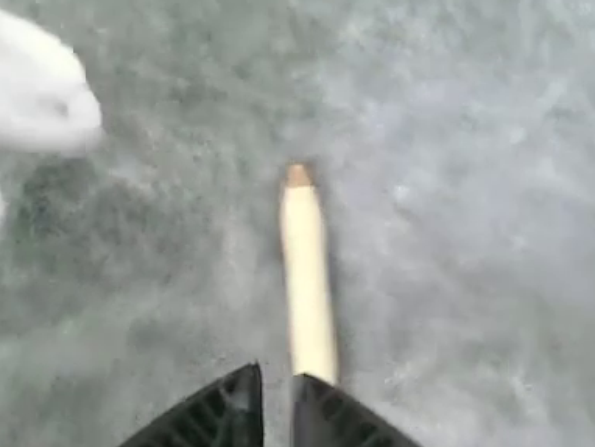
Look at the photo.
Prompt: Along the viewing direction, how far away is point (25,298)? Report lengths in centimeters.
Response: 18.5cm from the camera.

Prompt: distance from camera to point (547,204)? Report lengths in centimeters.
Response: Approximately 18.2cm.

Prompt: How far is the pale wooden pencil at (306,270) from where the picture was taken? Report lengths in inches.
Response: Somewhere near 6.9in.

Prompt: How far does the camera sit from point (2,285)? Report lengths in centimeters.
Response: Maybe 18.5cm.

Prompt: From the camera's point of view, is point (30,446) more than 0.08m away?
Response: Yes

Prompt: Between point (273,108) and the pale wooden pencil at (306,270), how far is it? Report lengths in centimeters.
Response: Just about 4.2cm.

